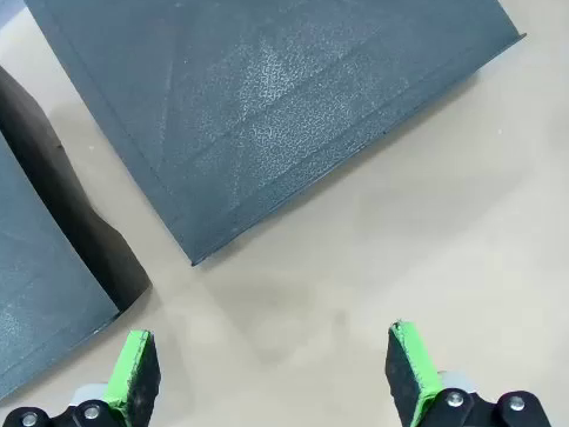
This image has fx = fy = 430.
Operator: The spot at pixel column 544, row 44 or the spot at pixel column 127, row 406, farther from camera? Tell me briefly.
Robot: The spot at pixel column 544, row 44 is farther.
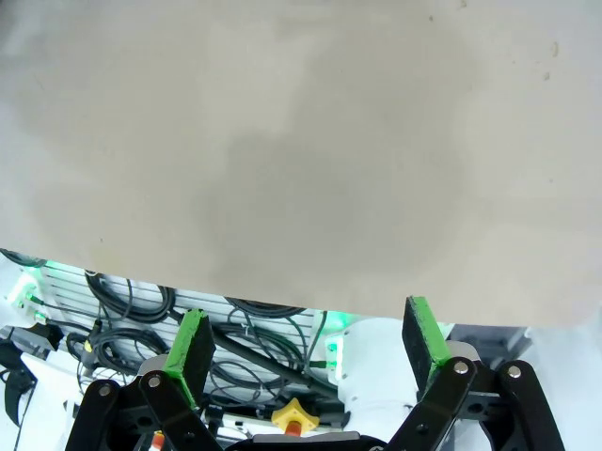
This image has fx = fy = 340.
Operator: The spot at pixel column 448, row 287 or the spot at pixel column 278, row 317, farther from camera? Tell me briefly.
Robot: The spot at pixel column 278, row 317 is farther.
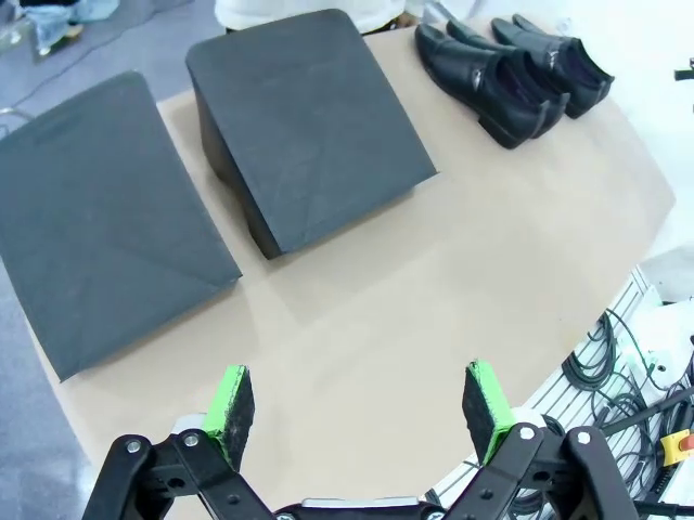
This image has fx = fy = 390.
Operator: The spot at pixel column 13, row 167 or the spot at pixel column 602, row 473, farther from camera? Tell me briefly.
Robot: The spot at pixel column 13, row 167 is farther.
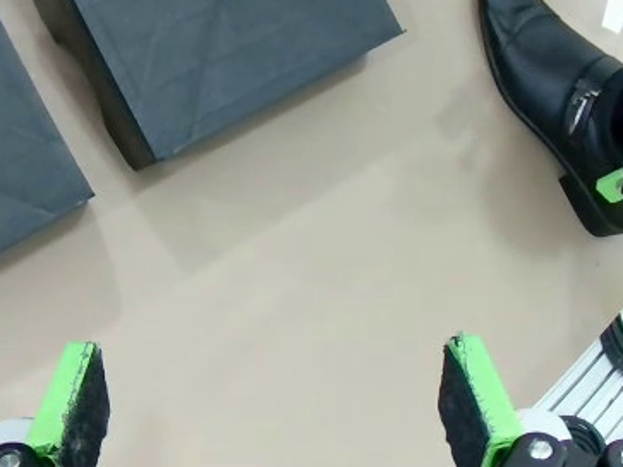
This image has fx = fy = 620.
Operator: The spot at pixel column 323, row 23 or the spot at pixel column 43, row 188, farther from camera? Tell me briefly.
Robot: The spot at pixel column 323, row 23 is farther.
